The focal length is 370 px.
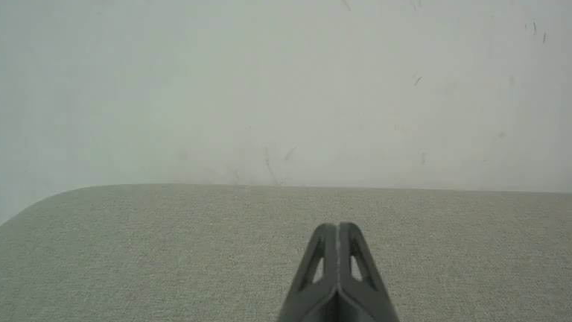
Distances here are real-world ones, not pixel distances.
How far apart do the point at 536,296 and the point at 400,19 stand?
0.401 meters

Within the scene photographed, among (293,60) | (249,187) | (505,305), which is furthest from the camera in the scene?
(293,60)

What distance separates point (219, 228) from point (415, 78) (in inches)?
14.20

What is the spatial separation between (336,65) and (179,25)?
228 millimetres

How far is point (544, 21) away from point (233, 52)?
45.4 centimetres

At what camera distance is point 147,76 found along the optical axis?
60.0 centimetres

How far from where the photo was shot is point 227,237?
37.1cm

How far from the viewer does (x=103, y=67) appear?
60.2 centimetres

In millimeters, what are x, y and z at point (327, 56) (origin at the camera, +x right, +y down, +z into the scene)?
(61, -154, 547)

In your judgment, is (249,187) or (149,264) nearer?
(149,264)

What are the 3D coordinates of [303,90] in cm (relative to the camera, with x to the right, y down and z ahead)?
(2.8, -10.7, 57.4)

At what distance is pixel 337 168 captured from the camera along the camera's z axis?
0.622 m

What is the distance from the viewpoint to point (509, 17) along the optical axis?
48.4 centimetres

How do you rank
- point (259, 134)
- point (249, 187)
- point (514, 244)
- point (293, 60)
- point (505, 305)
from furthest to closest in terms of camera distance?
point (259, 134)
point (293, 60)
point (249, 187)
point (514, 244)
point (505, 305)

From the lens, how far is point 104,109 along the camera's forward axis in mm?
632

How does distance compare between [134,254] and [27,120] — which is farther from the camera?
[27,120]

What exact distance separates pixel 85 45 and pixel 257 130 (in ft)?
0.893

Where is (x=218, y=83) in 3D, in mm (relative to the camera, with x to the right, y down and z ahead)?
(-100, -116, 589)

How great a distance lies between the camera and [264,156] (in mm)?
631

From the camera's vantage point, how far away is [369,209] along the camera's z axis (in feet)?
1.342

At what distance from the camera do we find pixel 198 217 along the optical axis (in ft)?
1.372

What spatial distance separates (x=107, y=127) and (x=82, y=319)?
41.3 cm

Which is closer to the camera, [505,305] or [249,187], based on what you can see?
[505,305]
